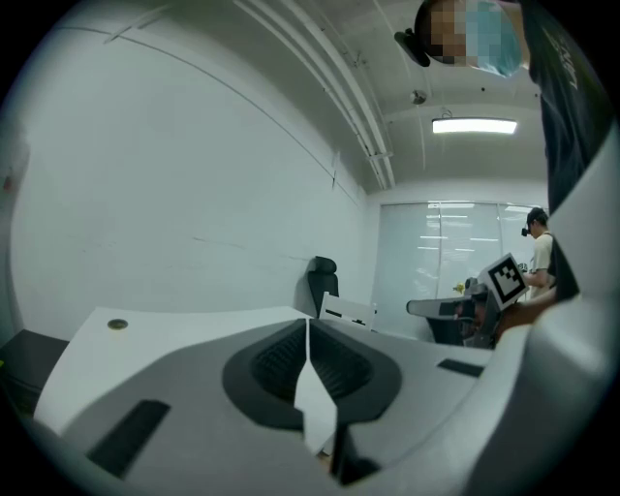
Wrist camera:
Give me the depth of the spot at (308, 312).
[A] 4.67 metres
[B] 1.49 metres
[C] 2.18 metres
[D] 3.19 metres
[B]
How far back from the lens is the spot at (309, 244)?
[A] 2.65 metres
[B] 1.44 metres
[B]
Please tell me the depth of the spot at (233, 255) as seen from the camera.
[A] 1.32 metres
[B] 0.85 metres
[B]
